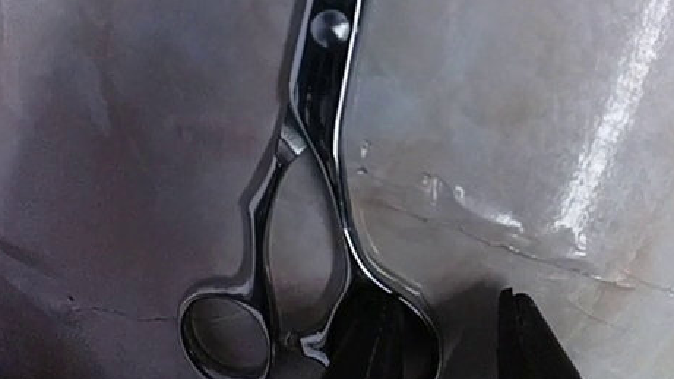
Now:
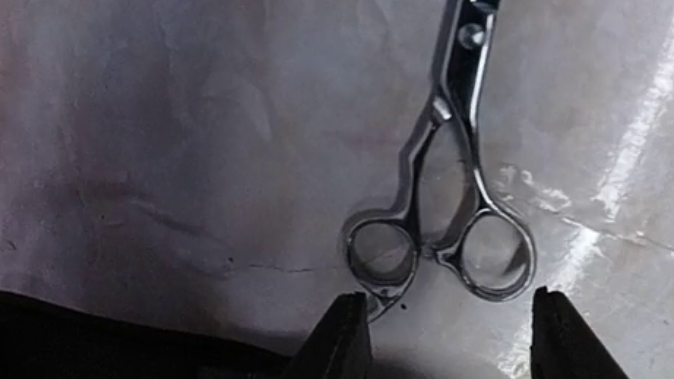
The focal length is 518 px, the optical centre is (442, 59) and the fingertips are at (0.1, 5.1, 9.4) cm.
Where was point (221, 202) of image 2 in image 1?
[56, 220]
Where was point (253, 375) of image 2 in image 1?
out of view
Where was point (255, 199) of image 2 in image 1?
[95, 218]
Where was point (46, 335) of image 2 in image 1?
out of view
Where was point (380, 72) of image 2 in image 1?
[249, 39]
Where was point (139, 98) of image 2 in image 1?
out of view
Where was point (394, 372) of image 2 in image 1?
out of view
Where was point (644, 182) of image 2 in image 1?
[629, 197]
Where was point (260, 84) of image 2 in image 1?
[100, 59]
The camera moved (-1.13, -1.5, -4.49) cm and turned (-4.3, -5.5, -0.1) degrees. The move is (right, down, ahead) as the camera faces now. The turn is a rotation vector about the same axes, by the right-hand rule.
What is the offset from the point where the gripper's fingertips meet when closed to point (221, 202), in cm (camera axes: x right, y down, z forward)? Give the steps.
In image 1: (56, 220)
Lens distortion: too large to triangulate
Estimated depth: about 14.9 cm
Right of the camera: about -7.0 cm
Down from the camera: about 4.5 cm
From the fingertips = (right, down, depth) - fingertips = (-7.0, 4.5, 14.9) - (0.1, 5.1, 9.4) = (-7.1, -0.6, 5.5) cm
Is that point where the fingertips would close? no
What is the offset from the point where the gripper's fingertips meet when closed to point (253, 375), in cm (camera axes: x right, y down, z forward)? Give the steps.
In image 1: out of view, so can't triangulate
Estimated depth: about 14.3 cm
Right of the camera: about -6.3 cm
Down from the camera: about 10.6 cm
From the fingertips = (right, down, depth) - fingertips = (-6.3, 10.6, 14.3) - (0.1, 5.1, 9.4) = (-6.4, 5.5, 4.9) cm
Is that point where the fingertips would close? no
